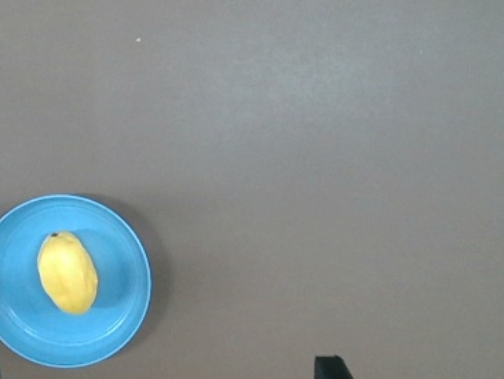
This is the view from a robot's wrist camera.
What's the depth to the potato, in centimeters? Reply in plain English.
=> About 54.5 cm.
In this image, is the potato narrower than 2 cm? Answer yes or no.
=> No
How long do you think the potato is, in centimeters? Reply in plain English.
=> I'd say 8.8 cm.
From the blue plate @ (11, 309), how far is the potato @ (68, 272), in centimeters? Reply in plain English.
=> approx 11.6 cm
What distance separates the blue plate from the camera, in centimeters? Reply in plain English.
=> Depth: 60.9 cm.
